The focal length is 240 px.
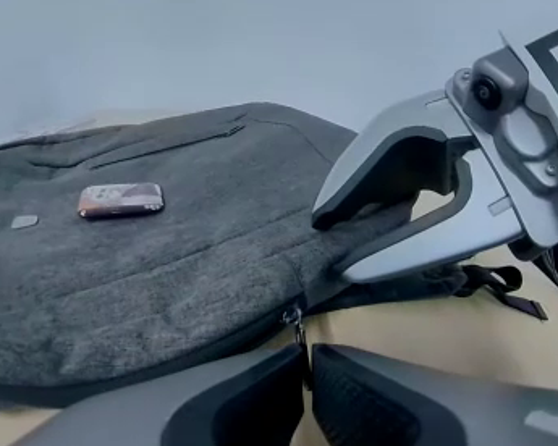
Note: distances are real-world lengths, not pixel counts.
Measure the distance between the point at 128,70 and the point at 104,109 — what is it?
0.579ft

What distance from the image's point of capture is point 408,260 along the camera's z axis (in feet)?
0.351

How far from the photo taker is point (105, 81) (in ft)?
2.395

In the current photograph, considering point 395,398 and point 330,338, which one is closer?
point 395,398

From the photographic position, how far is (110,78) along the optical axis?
0.727 m

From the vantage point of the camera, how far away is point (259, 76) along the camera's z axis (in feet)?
2.581

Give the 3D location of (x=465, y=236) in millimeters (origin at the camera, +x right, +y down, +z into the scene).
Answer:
(84, 6, 92)

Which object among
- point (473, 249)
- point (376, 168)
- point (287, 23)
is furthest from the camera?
point (287, 23)

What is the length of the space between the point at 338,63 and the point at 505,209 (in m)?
0.900

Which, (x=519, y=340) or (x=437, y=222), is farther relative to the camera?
(x=519, y=340)

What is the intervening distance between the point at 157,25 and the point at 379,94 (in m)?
0.835

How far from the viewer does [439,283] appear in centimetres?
17.6

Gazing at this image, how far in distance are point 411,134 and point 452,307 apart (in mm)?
151

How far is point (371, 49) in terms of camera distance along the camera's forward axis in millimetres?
744

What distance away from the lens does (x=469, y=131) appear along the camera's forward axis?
0.322 ft

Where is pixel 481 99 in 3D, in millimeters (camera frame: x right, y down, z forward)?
(92, -59, 85)

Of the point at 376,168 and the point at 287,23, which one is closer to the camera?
the point at 376,168

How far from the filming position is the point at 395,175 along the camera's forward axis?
144 millimetres

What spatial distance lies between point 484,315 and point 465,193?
14.9 cm

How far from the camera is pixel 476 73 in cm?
8.0

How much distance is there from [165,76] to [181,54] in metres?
0.096

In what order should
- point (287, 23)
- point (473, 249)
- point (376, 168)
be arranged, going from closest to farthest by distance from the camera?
point (473, 249), point (376, 168), point (287, 23)

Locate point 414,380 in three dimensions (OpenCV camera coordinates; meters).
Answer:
(0.040, 0.047, 0.058)
